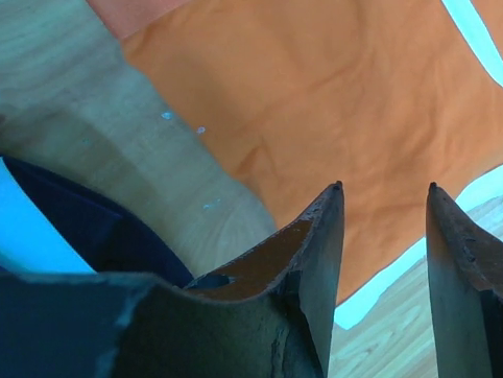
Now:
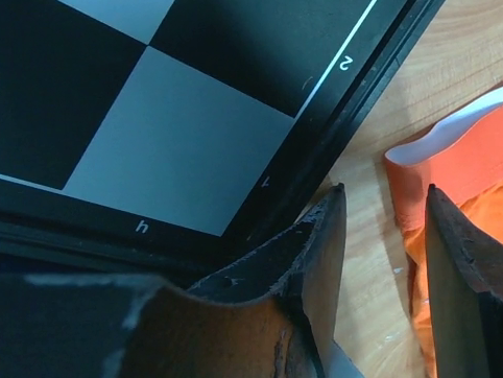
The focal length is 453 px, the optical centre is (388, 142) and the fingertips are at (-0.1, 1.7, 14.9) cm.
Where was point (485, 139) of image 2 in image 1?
out of view
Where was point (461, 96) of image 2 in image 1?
out of view
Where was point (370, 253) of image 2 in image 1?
[112, 92]
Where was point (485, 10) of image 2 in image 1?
out of view
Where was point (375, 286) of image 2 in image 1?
[145, 136]
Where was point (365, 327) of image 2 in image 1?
[165, 190]
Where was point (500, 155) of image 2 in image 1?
out of view
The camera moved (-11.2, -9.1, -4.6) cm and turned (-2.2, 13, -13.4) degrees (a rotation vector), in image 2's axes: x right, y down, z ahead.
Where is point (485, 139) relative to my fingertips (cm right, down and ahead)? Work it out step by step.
In image 1: out of view, so can't triangulate
Depth ≈ 16.5 cm
Right of the camera = (x - centre x) * depth / focal length = (485 - 388) * 16.5 / 453 = 3.5 cm
Down from the camera = (y - centre y) * depth / focal length = (139 - 142) * 16.5 / 453 = -0.1 cm
From the fingertips = (right, down, depth) - fingertips = (3.5, -0.1, 16.5) - (-0.1, 1.7, 14.9) = (3.6, -1.8, 1.6) cm
Between the fingers? no
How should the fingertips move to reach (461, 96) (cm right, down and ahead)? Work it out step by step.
In image 1: out of view, so can't triangulate
Depth ≈ 16.0 cm
Right of the camera = (x - centre x) * depth / focal length = (461 - 388) * 16.0 / 453 = 2.6 cm
Down from the camera = (y - centre y) * depth / focal length = (96 - 142) * 16.0 / 453 = -1.6 cm
From the fingertips = (right, down, depth) - fingertips = (2.6, -1.6, 16.0) - (-0.1, 1.7, 14.9) = (2.7, -3.3, 1.1) cm
Between the fingers? no
